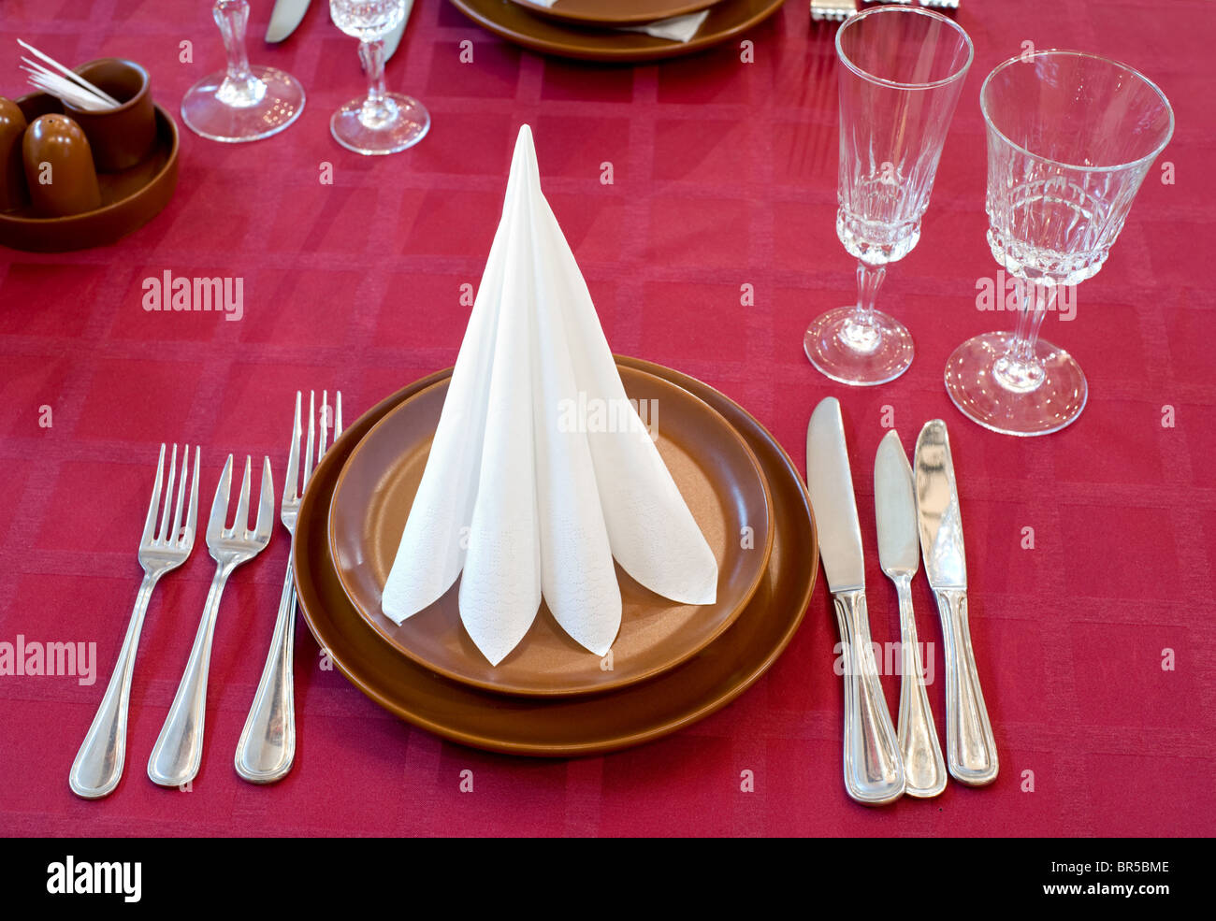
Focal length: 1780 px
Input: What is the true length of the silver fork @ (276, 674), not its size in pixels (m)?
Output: about 0.187 metres
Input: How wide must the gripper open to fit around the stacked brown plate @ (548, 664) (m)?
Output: about 0.250 metres
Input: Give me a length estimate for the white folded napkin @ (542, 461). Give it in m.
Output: about 0.240 metres
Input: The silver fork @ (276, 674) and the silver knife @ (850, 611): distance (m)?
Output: about 0.285 metres
